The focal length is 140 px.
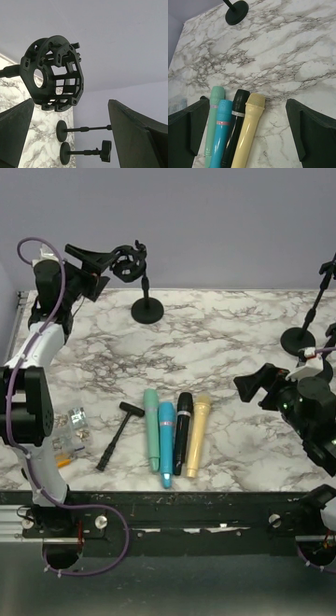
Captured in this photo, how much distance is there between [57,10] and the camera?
30.0 centimetres

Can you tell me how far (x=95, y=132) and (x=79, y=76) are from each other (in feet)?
2.448

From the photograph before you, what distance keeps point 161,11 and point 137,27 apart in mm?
63

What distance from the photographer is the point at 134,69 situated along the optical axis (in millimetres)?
659

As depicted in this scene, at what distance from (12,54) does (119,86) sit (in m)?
0.661

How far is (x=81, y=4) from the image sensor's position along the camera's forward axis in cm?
29.1

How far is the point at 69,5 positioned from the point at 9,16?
13.5 cm

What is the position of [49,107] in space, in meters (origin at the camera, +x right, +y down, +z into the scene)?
(-0.053, 0.036, 0.209)

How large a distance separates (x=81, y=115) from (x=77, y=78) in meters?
0.755

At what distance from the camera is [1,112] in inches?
3.99

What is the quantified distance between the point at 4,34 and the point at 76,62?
9.64 inches

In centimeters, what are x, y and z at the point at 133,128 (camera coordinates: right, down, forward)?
(3.0, 2.7, 8.6)

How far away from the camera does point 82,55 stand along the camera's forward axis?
495 mm

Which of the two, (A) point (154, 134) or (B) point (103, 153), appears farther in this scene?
(B) point (103, 153)

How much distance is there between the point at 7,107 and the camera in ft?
1.339

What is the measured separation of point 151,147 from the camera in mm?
66

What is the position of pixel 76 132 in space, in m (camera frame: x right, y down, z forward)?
(-0.051, 0.323, 0.931)

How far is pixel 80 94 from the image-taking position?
0.754 ft

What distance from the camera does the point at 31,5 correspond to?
0.279 m

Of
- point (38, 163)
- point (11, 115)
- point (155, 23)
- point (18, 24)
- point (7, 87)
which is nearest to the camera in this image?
point (11, 115)

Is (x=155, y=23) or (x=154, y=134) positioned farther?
(x=155, y=23)

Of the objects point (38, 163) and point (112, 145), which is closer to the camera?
point (38, 163)

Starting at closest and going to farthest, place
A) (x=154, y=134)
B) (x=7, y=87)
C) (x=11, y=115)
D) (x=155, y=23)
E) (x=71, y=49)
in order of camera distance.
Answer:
(x=154, y=134) → (x=11, y=115) → (x=71, y=49) → (x=155, y=23) → (x=7, y=87)
